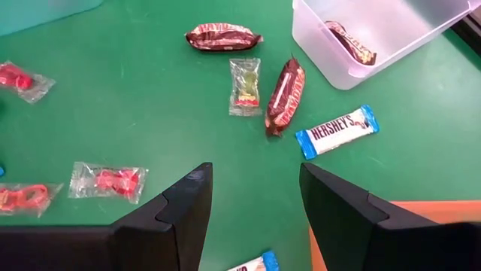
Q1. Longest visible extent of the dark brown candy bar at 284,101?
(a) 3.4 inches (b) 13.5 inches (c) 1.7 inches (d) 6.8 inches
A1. a

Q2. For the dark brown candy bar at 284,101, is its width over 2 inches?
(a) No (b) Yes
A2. a

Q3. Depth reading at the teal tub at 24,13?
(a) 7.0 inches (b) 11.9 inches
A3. b

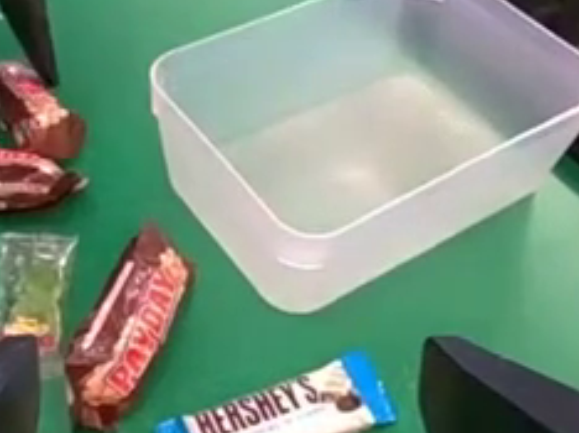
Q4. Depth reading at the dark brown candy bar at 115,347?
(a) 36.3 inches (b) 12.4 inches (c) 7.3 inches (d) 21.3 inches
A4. b

